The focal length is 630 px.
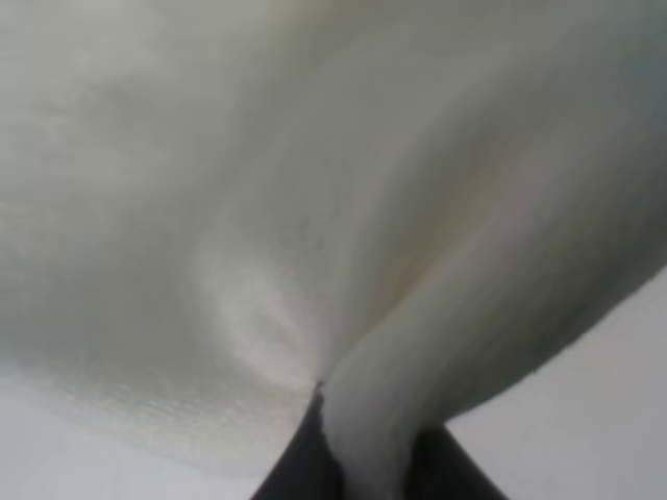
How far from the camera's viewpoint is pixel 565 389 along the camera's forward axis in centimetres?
19.6

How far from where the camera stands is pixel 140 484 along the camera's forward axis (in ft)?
0.687

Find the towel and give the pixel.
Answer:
[344,259]

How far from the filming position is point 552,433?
0.659 ft

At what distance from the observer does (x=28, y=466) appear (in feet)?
0.690

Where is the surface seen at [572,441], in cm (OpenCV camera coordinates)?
(7.6, 6.1, 20.1)

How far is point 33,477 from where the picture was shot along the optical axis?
8.33 inches

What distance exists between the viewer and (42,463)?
0.209m

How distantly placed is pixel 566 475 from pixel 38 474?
17.2cm

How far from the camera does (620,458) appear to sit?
20.1 cm

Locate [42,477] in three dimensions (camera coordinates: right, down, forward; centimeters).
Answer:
(-9.6, 7.6, 21.1)

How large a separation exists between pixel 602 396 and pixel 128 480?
153mm

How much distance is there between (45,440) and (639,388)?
0.614ft

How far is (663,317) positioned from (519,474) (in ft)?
0.218

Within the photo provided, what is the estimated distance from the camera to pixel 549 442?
20.2 cm
